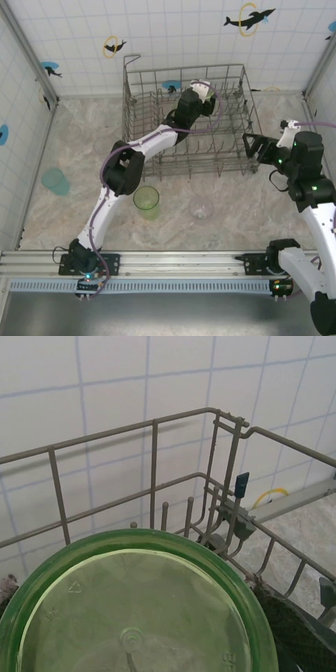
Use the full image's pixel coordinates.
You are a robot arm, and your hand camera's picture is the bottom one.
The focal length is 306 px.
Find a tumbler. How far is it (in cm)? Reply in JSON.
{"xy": [132, 621], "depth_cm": 8.7}
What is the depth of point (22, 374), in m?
0.227
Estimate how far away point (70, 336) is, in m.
0.228
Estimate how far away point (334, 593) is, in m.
0.207
